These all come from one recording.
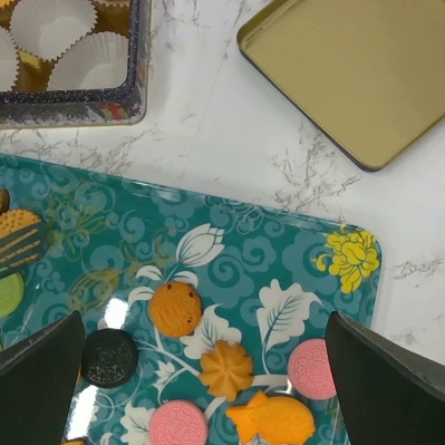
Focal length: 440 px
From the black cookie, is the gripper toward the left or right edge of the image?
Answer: Right.
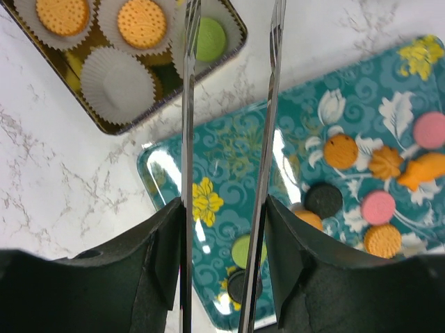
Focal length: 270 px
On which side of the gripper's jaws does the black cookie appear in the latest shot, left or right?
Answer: Right.
